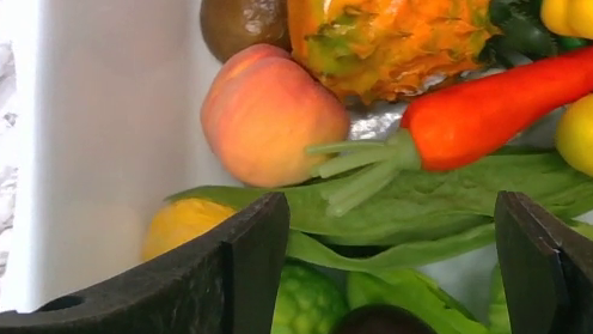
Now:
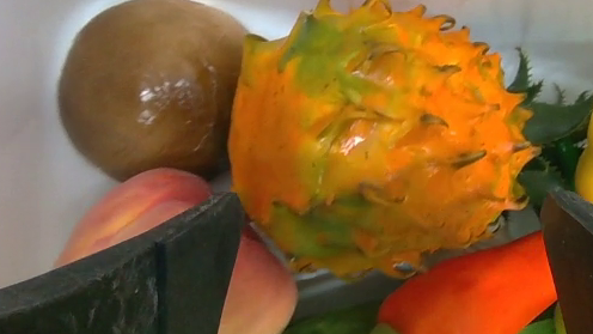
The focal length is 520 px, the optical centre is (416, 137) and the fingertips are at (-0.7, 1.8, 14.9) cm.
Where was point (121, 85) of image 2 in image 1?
[229, 1]
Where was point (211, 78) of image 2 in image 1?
out of view
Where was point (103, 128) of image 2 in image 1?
[223, 31]
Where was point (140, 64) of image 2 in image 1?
out of view
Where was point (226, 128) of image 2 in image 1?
[287, 12]
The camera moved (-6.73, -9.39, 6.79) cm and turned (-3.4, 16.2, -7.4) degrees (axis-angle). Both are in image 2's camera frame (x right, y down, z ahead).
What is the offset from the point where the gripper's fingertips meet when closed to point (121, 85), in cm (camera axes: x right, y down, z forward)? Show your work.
Match in image 1: (229, 1)
Lens distortion: small
Corrected for the turn = (229, 1) rotated by (3.4, -16.2, 7.4) degrees = (59, -95)
Shift in y = -95 − 85 = -180 px
Pixels from centre = -95 − 137 = -232 px
Depth = (focal length × move down − pixels from centre × move ahead) ÷ shift = (520 × (-9.39) − (-232) × 6.79) ÷ (-180) = (-4882.8 − (-1575.28)) ÷ (-180) = -3307.52 ÷ (-180) = 18.4 cm
Right of the camera = (x − centre x) × depth ÷ focal length = (121 − 416) × 18.4 ÷ 520 = -10.4 cm
Down from the camera = (y − centre y) × depth ÷ focal length = (85 − 137) × 18.4 ÷ 520 = -1.8 cm
From the fingertips = (right, down, depth) − fingertips = (-10.4, -1.8, 18.4) − (-0.7, 1.8, 14.9) = (-9.7, -3.6, 3.5) cm
Between the fingers? no
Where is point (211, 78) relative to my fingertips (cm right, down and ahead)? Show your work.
Match in image 1: out of view, so can't triangulate
Estimated depth ≈ 19.3 cm
Right of the camera = (x − centre x) × depth ÷ focal length = (211 − 416) × 19.3 ÷ 520 = -7.6 cm
Down from the camera = (y − centre y) × depth ÷ focal length = (78 − 137) × 19.3 ÷ 520 = -2.2 cm
From the fingertips = (right, down, depth) − fingertips = (-7.6, -2.2, 19.3) − (-0.7, 1.8, 14.9) = (-6.9, -4.0, 4.4) cm
Between the fingers? no
